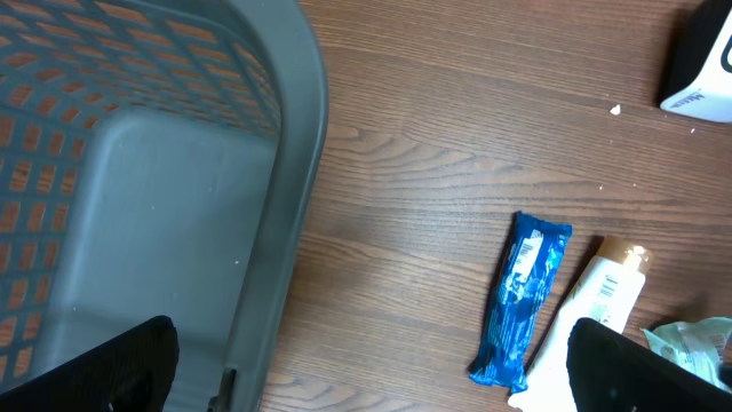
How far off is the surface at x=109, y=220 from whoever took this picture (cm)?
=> Roughly 41.1 centimetres.
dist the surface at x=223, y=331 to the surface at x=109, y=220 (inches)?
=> About 7.0 inches.
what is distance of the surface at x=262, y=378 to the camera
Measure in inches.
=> About 5.3 inches from the camera.
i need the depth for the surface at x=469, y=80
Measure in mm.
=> 415 millimetres.
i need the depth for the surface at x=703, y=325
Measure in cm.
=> It's 39.3 centimetres away.
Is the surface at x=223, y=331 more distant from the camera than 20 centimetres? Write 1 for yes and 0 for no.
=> 1
